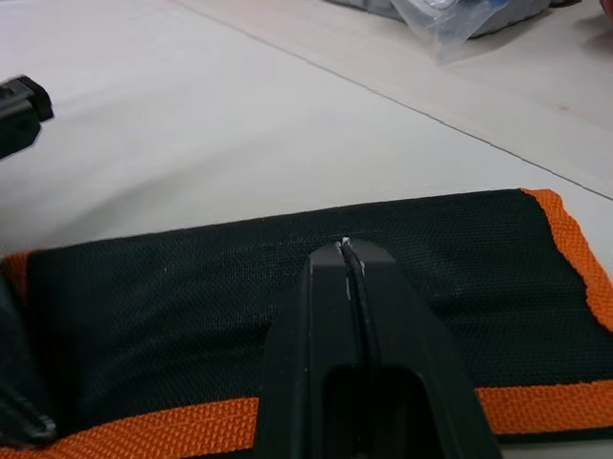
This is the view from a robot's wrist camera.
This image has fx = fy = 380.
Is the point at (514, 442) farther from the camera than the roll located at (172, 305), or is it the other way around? roll located at (172, 305)
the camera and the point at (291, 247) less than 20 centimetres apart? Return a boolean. true
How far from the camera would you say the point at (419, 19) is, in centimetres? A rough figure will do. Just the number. 26
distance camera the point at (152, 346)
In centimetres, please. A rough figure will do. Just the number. 10
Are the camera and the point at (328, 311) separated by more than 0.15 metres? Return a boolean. false
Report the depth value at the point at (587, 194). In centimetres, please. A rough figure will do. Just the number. 14
